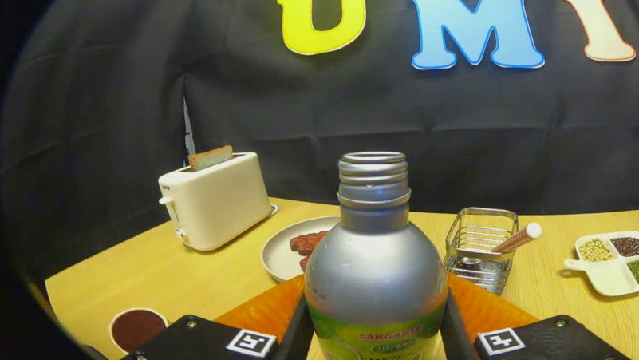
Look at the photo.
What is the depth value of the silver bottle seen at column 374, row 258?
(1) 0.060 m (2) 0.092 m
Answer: (2) 0.092 m
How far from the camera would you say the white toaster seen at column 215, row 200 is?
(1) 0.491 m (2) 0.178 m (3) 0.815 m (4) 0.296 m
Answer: (1) 0.491 m
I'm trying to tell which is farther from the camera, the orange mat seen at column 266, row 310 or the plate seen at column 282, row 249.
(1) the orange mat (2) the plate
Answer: (2) the plate
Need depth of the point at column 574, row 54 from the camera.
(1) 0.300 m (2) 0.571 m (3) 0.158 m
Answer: (1) 0.300 m
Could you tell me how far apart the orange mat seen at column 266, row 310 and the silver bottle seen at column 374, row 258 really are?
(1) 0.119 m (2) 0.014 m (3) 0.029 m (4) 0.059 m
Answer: (4) 0.059 m
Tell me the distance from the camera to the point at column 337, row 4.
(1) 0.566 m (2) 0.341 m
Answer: (1) 0.566 m
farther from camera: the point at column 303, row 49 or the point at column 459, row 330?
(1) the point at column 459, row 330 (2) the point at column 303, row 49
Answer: (2) the point at column 303, row 49
